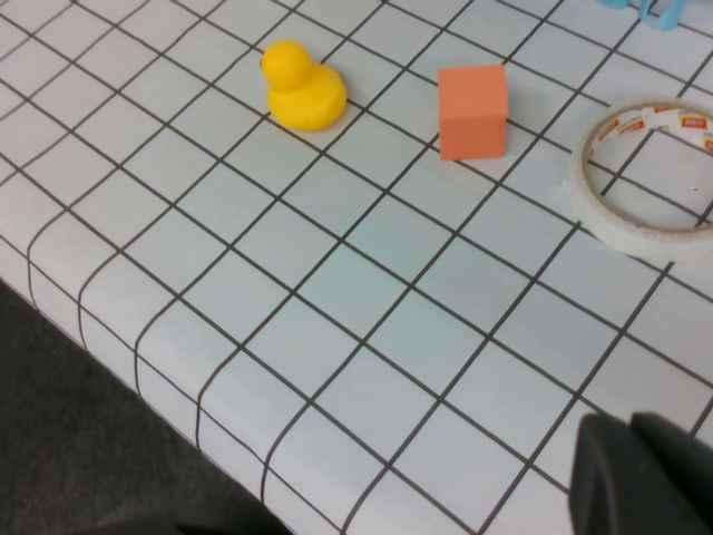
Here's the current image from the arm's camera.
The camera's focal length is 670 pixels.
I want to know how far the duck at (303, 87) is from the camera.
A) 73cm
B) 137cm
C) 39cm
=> C)
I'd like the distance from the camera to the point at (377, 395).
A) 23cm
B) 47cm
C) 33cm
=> C)
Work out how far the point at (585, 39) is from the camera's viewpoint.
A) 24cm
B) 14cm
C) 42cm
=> C)
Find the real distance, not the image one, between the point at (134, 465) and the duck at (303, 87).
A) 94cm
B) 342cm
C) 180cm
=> A)
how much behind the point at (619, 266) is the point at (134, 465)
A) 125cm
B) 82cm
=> B)
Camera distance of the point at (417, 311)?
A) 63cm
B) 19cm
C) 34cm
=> C)
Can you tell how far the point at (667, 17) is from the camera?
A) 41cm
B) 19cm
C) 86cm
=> A)
